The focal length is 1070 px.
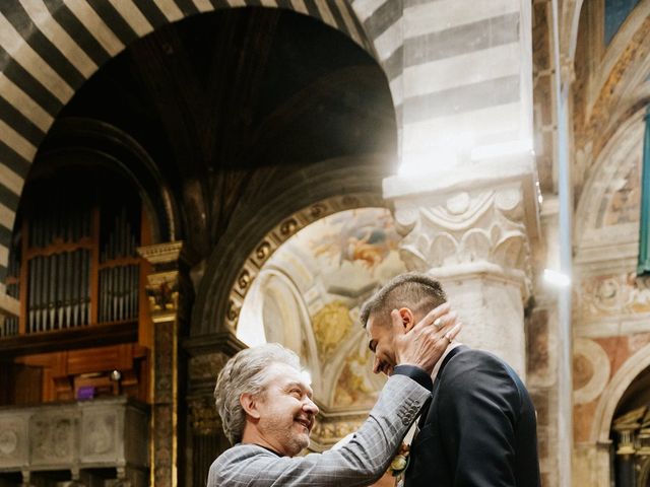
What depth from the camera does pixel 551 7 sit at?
7.86m

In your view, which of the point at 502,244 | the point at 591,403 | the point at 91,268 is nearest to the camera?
the point at 502,244

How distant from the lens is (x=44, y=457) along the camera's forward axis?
12195mm

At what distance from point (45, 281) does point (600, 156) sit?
272 inches

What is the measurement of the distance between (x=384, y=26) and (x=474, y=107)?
0.96 metres

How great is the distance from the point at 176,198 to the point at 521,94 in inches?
310

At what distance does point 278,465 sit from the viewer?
255 centimetres

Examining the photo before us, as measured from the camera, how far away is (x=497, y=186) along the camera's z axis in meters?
5.09

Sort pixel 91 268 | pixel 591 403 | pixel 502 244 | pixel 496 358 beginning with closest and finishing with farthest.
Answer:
pixel 496 358, pixel 502 244, pixel 591 403, pixel 91 268

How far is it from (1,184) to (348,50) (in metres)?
6.25

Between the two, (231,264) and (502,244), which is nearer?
(502,244)

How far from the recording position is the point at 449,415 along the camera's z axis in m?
2.38

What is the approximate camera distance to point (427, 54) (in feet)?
18.0

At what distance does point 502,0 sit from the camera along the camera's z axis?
543 cm

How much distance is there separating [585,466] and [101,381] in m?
6.15

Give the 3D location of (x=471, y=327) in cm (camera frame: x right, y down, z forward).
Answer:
(67, 38, 491)

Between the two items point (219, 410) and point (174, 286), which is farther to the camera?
point (174, 286)

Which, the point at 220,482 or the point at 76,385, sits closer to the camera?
the point at 220,482

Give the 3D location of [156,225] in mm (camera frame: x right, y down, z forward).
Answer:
(-1959, -207, 12516)

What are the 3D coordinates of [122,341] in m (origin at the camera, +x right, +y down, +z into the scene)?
(-2.52, 1.22, 13.34)

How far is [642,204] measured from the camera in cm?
1123

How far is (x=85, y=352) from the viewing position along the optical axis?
45.0 ft

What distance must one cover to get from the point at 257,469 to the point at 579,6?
25.6 ft
